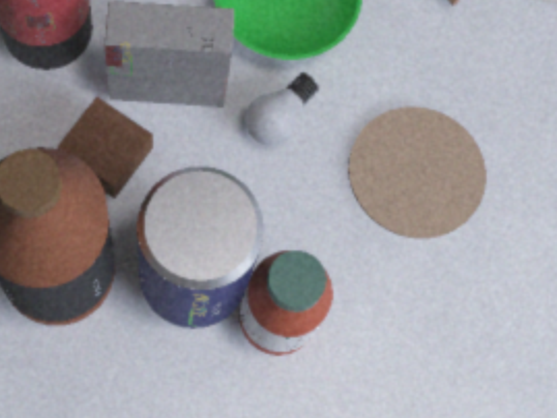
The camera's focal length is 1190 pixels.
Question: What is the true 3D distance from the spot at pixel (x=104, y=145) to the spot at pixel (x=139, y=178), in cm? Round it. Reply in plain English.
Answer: Straight-line distance, the spot at pixel (x=104, y=145) to the spot at pixel (x=139, y=178): 4 cm.

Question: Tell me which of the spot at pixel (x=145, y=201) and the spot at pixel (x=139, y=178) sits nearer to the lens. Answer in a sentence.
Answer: From the camera's viewpoint, the closer of the spot at pixel (x=145, y=201) and the spot at pixel (x=139, y=178) is the spot at pixel (x=145, y=201).

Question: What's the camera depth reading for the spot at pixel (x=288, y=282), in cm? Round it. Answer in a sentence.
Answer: Seen from the camera, the spot at pixel (x=288, y=282) lies at a depth of 63 cm.

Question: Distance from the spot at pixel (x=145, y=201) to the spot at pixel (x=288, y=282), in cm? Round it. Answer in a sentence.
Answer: The distance from the spot at pixel (x=288, y=282) to the spot at pixel (x=145, y=201) is 8 cm.

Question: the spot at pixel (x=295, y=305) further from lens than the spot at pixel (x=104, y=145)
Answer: nope

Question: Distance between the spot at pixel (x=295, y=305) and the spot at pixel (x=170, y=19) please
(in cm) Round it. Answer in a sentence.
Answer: A straight line from the spot at pixel (x=295, y=305) to the spot at pixel (x=170, y=19) would be 18 cm long.

